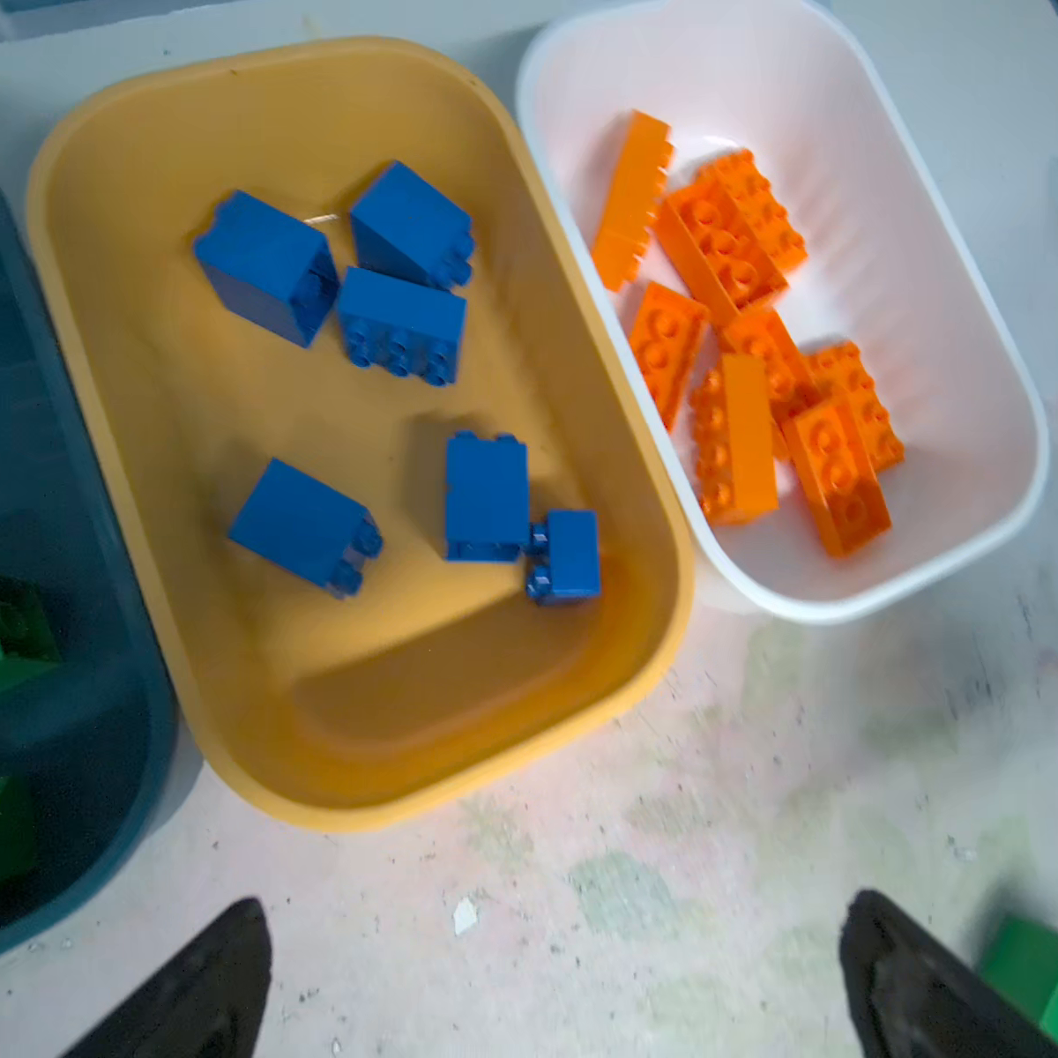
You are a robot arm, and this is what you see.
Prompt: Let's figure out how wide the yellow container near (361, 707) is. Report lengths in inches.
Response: About 6.3 in across.

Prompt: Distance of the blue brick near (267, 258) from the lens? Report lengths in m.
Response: Roughly 0.224 m.

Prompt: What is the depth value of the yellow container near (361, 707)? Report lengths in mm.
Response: It's 232 mm away.

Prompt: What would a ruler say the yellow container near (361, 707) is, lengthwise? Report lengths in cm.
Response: About 23.9 cm.

